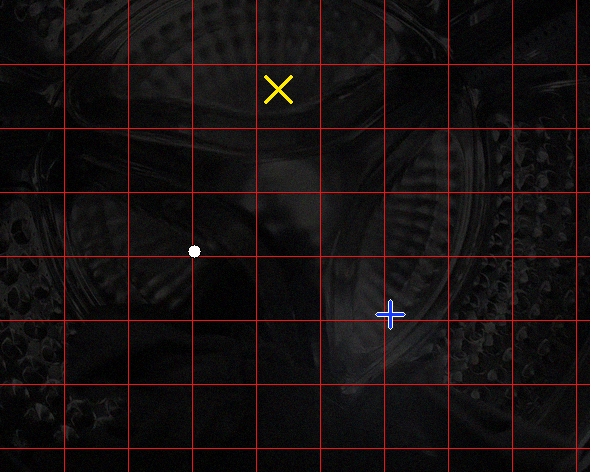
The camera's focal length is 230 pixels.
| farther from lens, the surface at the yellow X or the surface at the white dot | surface at the white dot |
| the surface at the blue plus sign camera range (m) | 0.253 |
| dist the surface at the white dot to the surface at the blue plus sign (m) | 0.227 |
